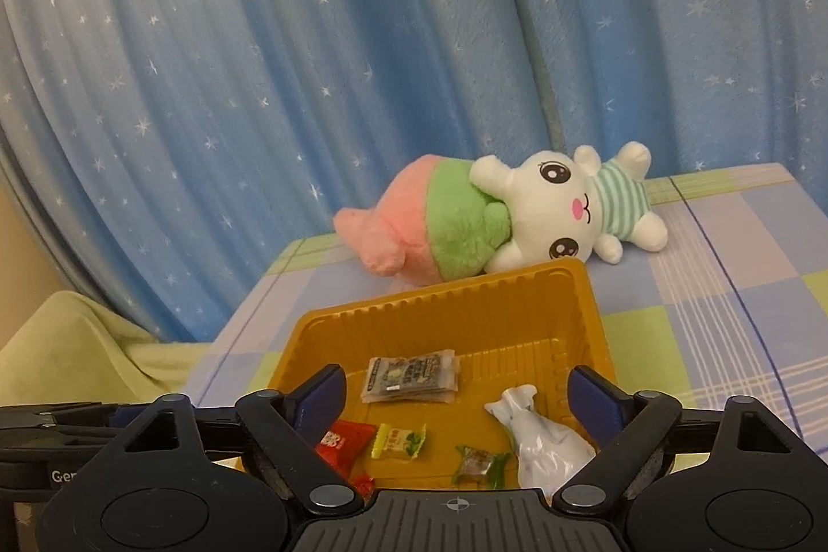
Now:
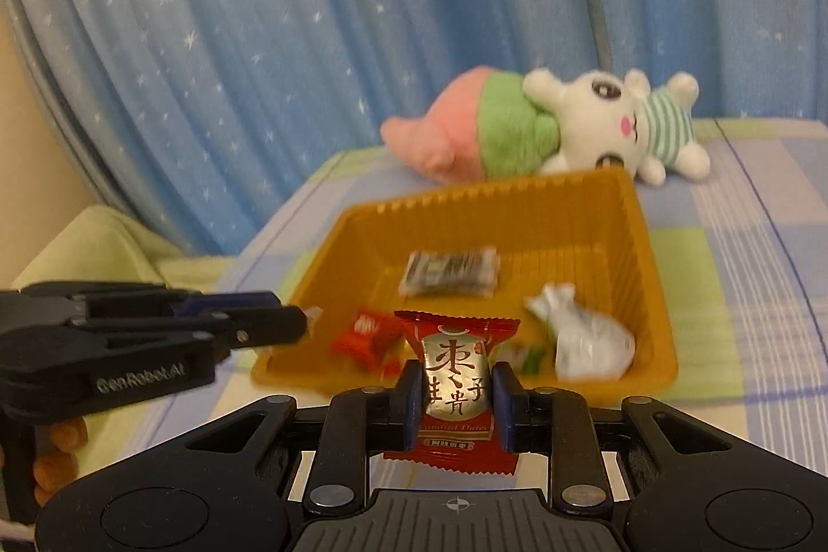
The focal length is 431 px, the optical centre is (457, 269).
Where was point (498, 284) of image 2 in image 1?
[459, 387]
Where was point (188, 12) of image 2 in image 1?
[139, 98]
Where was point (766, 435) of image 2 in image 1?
hidden
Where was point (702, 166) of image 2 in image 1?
[659, 237]
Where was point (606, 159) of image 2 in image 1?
[560, 244]
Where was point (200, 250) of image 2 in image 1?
[169, 334]
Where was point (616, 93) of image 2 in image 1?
[566, 174]
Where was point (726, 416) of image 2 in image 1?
hidden
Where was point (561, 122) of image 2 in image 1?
[511, 210]
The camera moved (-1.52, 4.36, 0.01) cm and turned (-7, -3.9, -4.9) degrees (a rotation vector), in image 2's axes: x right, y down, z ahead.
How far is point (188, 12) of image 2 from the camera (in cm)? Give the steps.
Match in image 1: (139, 98)
Lens distortion: too large to triangulate
Depth by eye ≈ 60.4 cm
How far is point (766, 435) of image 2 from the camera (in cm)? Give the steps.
Match in image 1: hidden, so can't triangulate
Depth by eye ≈ 20.3 cm
